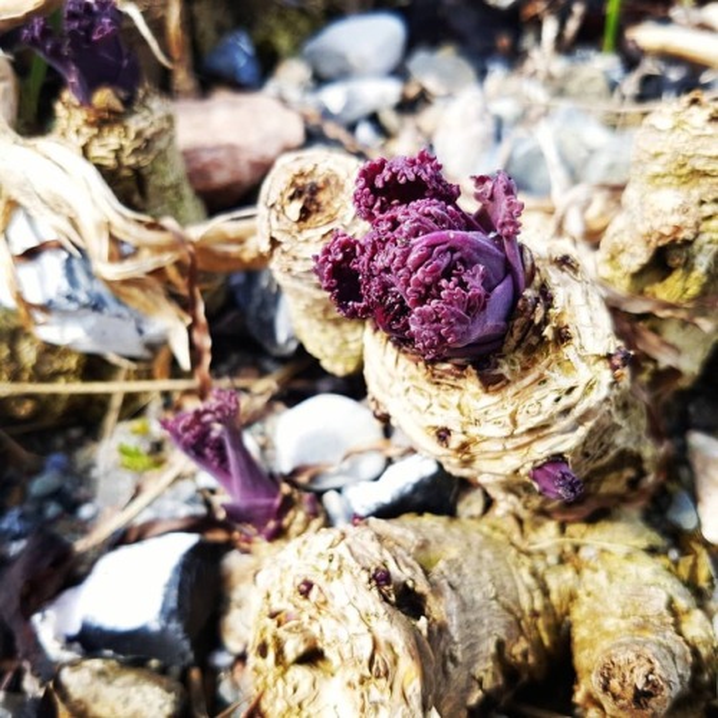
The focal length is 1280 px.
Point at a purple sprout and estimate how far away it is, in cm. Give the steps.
Pixel: (428, 260)
Edge pixels: (356, 188), (506, 333)
Apparent size = sqrt((506 - 356)**2 + (333 - 188)**2) = 209 px
Real size ~ 3.5 cm
Depth = focal length * real size / apparent size = 1280 * 3.5 / 209 = 21.4 cm
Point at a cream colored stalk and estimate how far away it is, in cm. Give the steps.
Pixel: (300, 236)
Edge pixels: (300, 152), (329, 371)
Apparent size = sqrt((329 - 300)**2 + (371 - 152)**2) = 221 px
Real size ~ 4.4 cm
Depth = focal length * real size / apparent size = 1280 * 4.4 / 221 = 25.5 cm
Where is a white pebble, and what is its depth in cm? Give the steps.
Pixel: (329, 440)
Edge pixels: (274, 430), (382, 454)
Apparent size = sqrt((382 - 274)**2 + (454 - 430)**2) = 111 px
Real size ~ 2.4 cm
Depth = focal length * real size / apparent size = 1280 * 2.4 / 111 = 27.7 cm
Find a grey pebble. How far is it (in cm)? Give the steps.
Pixel: (358, 46)
Edge pixels: (305, 59), (405, 33)
Apparent size = sqrt((405 - 305)**2 + (59 - 33)**2) = 103 px
Real size ~ 2.9 cm
Depth = focal length * real size / apparent size = 1280 * 2.9 / 103 = 36.0 cm
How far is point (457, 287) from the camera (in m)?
0.20
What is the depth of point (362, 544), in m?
0.23
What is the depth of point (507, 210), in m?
0.21
